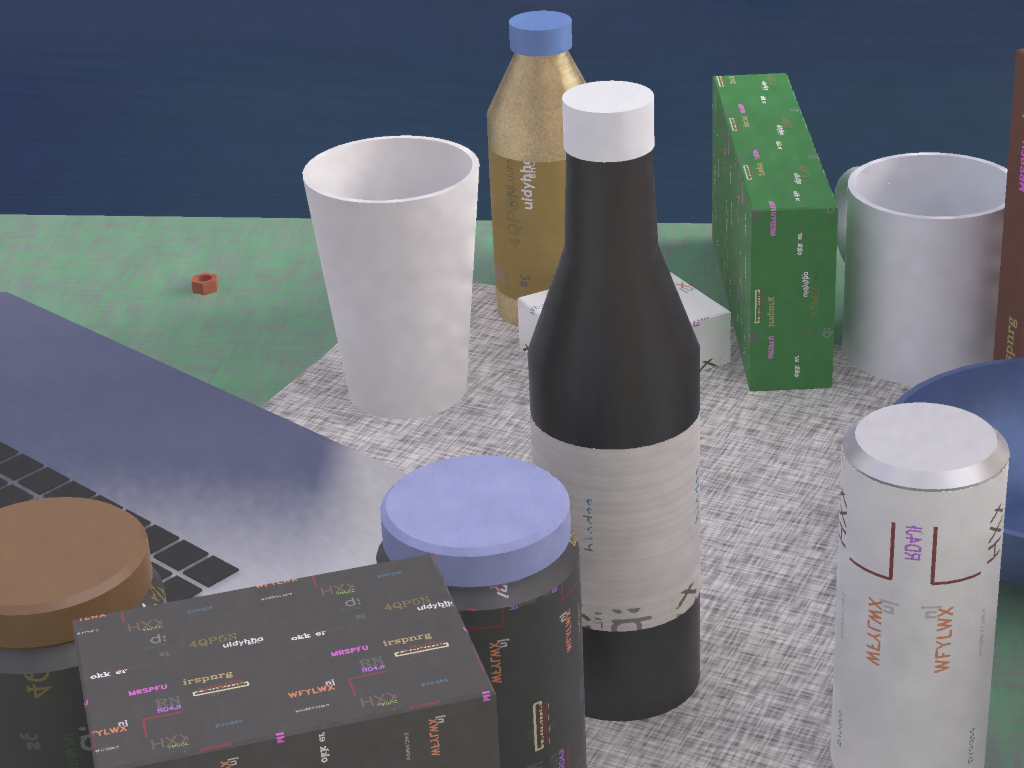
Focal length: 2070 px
Q1. The mug at (920, 263) and the bottle at (622, 412): which one is nearer to the camera?
A1. bottle

Q2. Depth to the spot at (789, 458), please. Measure in centimetres.
A2. 92.2

Q3. What depth would a depth sensor at the camera report for the spot at (23, 650)? Measure in centimetres.
A3. 58.3

Q4. What's the extra depth of the cup at (398, 267) beyond the can at (917, 587)? Measure in centimetres.
A4. 26.0

Q5. Give me the depth of the spot at (533, 563). Measure in centimetres.
A5. 63.9

Q6. Distance of the bottle at (622, 412) relative to the mug at (920, 263)? Measure in centimetres.
A6. 29.7

